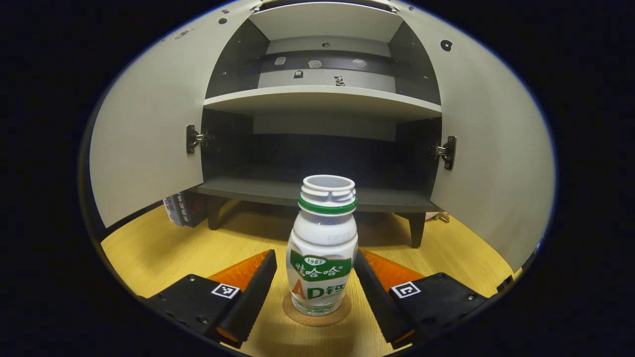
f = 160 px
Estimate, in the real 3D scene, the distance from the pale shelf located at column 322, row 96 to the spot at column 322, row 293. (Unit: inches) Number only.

11.5

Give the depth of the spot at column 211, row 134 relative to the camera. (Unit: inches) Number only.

10.7

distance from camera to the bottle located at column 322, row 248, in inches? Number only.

3.6

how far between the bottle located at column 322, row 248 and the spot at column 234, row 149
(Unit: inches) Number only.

15.6

